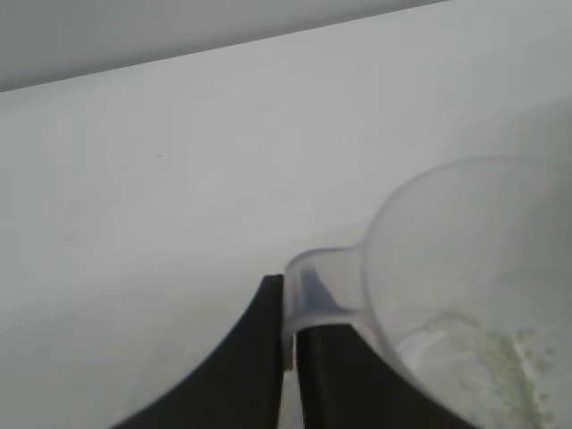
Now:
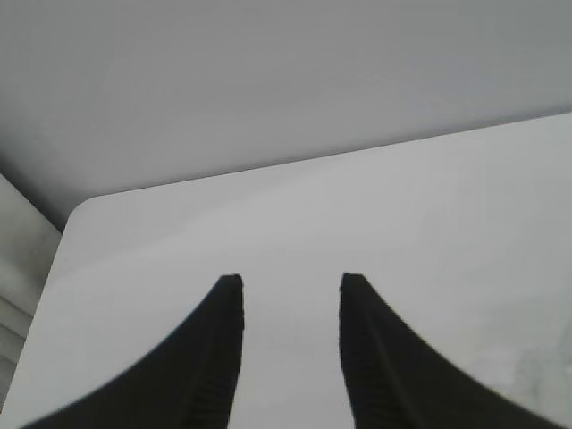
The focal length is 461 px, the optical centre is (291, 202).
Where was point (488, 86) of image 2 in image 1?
out of view
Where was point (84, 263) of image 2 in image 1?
out of view
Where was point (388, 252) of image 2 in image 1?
[133, 188]
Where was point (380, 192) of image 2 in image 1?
[139, 107]
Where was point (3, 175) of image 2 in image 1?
out of view
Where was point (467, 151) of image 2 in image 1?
[280, 47]
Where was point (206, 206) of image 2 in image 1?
out of view
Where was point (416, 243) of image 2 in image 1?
[185, 169]
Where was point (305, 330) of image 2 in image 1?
out of view
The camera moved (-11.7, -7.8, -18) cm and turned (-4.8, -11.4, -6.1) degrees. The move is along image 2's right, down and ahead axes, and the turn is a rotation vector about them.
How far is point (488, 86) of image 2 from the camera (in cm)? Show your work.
Match in image 1: out of view, so can't triangulate
Depth: about 48.7 cm
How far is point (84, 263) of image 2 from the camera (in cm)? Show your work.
Match in image 1: out of view, so can't triangulate
Depth: about 46.1 cm
